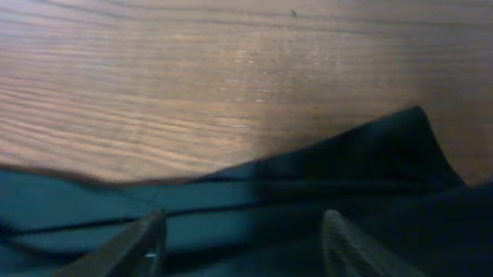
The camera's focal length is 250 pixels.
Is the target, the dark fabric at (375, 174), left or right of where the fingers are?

right

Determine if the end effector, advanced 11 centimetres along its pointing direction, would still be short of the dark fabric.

no

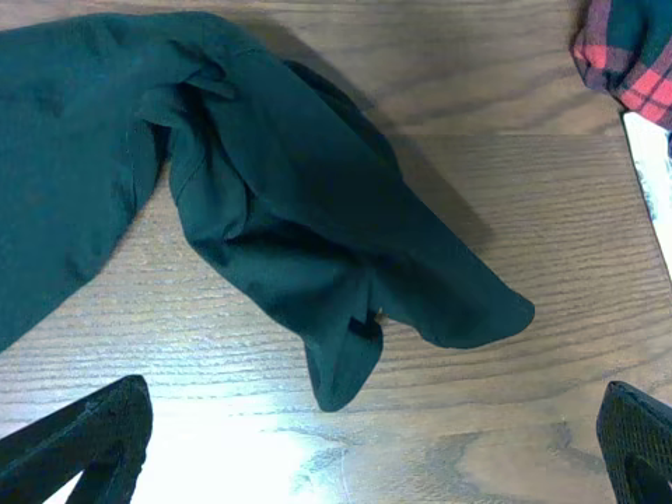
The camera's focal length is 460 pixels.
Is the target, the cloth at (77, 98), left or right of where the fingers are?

left

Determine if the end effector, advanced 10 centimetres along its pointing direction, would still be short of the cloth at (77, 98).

yes

